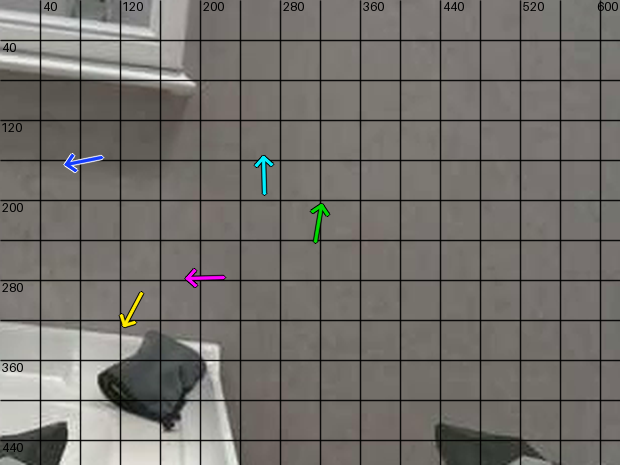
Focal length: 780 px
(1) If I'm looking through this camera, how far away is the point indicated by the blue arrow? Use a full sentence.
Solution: The camera depth at the point indicated by the blue arrow is 102.9 cm.
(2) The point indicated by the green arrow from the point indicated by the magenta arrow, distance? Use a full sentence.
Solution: The segment joining the point indicated by the green arrow and the point indicated by the magenta arrow has a length of 21.2 cm.
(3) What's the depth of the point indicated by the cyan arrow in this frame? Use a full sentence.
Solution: In camera coordinates, the point indicated by the cyan arrow has a depth of 106.4 cm.
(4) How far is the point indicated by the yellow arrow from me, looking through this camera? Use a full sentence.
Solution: The camera depth at the point indicated by the yellow arrow is 106.8 cm.
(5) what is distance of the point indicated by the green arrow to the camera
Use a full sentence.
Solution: The picture puts the point indicated by the green arrow at a depth of 108.3 cm.
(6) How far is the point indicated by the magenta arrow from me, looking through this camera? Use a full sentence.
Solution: In this image, the depth of the point indicated by the magenta arrow is roughly 107.2 cm.
